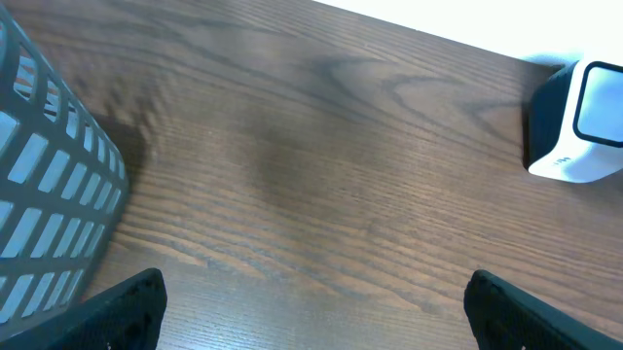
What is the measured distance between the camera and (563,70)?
0.364m

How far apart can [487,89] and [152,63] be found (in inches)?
16.59

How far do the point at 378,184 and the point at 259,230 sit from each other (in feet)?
0.464

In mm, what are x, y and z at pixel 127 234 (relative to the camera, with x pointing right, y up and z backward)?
(-183, -57, -305)

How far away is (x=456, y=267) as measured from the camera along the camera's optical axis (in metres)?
0.347

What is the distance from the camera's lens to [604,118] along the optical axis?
1.109ft

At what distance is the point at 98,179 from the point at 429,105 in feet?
1.192

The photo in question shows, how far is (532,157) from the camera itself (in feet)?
1.259

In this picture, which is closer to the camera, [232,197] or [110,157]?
[110,157]

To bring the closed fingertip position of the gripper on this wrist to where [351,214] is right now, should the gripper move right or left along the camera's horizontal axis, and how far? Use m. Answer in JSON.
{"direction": "right", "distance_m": 0.041}

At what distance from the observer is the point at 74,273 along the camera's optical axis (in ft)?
0.859

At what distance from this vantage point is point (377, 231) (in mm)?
344

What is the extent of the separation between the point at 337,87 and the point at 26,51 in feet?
0.951

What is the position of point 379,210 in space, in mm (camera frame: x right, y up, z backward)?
(71, -38, -351)

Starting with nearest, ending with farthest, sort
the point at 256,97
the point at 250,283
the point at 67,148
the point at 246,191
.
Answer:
the point at 67,148
the point at 250,283
the point at 246,191
the point at 256,97

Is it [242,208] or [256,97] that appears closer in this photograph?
[242,208]

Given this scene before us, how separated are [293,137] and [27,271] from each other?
0.249 meters

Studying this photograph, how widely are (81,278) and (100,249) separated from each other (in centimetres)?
2.8

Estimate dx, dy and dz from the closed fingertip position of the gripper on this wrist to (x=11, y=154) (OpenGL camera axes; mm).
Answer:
(-152, 45, -62)

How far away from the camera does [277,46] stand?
0.389m

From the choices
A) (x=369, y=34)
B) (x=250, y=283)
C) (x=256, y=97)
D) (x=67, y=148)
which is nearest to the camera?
(x=67, y=148)

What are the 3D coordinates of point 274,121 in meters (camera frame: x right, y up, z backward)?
(-0.046, 0.063, -0.361)

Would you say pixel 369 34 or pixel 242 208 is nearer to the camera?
pixel 242 208

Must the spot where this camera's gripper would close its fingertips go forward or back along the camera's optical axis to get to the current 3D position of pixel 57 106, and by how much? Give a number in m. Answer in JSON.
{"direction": "forward", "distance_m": 0.093}

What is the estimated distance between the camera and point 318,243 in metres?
0.331

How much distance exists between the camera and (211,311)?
0.298 metres

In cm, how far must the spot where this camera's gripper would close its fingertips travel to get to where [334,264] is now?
24.0
